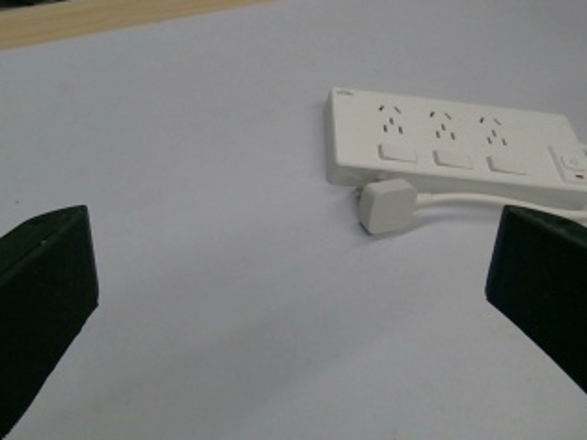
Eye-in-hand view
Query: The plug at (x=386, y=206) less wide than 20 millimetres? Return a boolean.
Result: False
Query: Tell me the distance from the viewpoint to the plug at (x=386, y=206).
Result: 276 millimetres.
